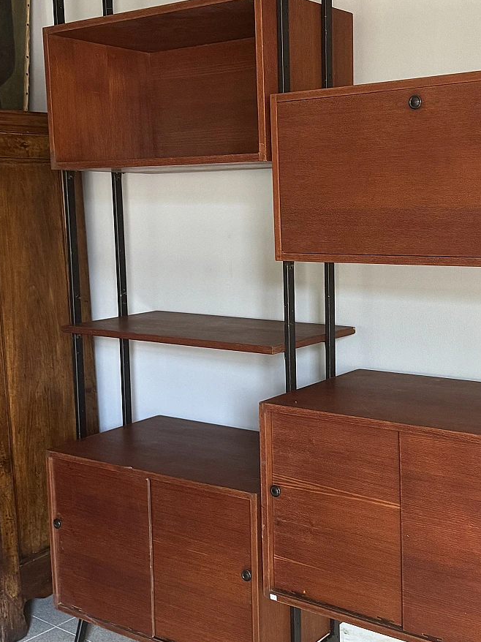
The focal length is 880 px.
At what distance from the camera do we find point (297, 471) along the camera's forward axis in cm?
204

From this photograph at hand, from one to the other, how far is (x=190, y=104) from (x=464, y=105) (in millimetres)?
1166

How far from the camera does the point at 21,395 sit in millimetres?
2845

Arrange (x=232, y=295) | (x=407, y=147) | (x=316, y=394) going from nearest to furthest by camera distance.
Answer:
(x=407, y=147) → (x=316, y=394) → (x=232, y=295)

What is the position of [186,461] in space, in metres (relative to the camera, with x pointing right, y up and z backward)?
(-0.14, -0.38, -2.39)

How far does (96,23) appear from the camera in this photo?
236 centimetres

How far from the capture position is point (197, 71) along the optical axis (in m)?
2.63

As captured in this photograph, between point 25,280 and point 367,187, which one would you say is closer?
point 367,187

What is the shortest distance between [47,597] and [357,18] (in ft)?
7.07

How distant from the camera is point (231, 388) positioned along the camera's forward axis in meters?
2.73

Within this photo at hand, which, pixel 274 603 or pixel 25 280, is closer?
pixel 274 603

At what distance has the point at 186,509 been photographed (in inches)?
88.6

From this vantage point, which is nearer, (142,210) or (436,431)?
(436,431)

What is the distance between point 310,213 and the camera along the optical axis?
6.42 feet

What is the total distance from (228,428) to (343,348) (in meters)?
0.47

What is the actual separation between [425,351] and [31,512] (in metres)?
1.43

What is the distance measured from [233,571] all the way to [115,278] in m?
1.19

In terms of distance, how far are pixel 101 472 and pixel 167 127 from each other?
106 cm

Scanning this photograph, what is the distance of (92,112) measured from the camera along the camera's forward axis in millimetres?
2622

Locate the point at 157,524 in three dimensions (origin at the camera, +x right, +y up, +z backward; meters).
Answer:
(-0.21, -0.53, -2.32)

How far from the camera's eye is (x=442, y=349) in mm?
2258

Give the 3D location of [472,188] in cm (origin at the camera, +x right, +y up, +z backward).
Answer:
(45, 26, -169)

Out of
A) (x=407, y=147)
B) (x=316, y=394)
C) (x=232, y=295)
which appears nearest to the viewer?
(x=407, y=147)
